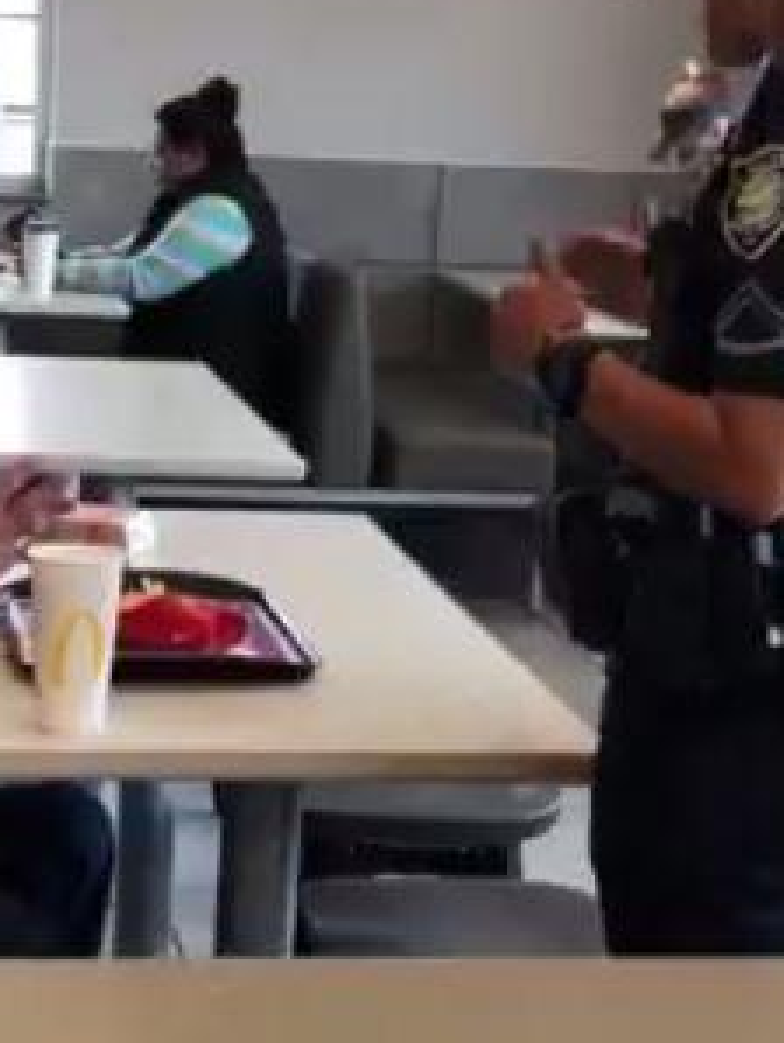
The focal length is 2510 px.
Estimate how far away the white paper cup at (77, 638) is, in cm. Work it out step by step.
Endpoints: (78, 543), (68, 734)
True size ≈ 15.2 cm
Size in the image = sqrt((78 - 68)^2 + (734 - 543)^2) = 191 px
Depth = focal length * true size / size in the image = 2510 * 15.2 / 191 = 199.7 cm
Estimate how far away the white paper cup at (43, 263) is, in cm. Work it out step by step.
Endpoints: (43, 227), (40, 299)
True size ≈ 16.4 cm
Size in the image = sqrt((43 - 40)^2 + (299 - 227)^2) = 72 px
Depth = focal length * true size / size in the image = 2510 * 16.4 / 72 = 571.7 cm
